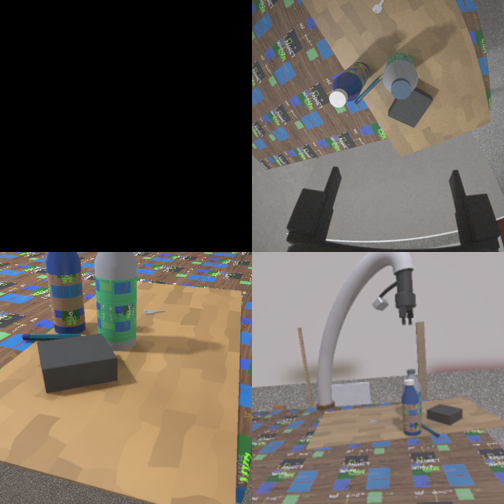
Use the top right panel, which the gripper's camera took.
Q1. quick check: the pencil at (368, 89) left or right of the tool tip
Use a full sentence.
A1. Aligning the TCP with the pencil at (368, 89) requires a shift to the left.

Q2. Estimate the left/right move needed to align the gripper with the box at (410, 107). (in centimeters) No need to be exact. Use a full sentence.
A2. Measured sideways from the fingers, the position of the box at (410, 107) is 3 centimeters right.

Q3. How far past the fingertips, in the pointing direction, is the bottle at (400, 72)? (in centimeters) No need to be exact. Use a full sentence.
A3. Depth-wise, along the approach, the bottle at (400, 72) lies in front of the fingers by 19 centimeters.

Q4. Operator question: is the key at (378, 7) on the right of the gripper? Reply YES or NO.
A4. NO

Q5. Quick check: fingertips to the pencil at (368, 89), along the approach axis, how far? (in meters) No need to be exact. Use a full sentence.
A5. The gripper's remaining advance to be level with the pencil at (368, 89) is 0.34 meters.

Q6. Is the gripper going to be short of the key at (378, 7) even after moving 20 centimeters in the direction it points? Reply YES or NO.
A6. YES

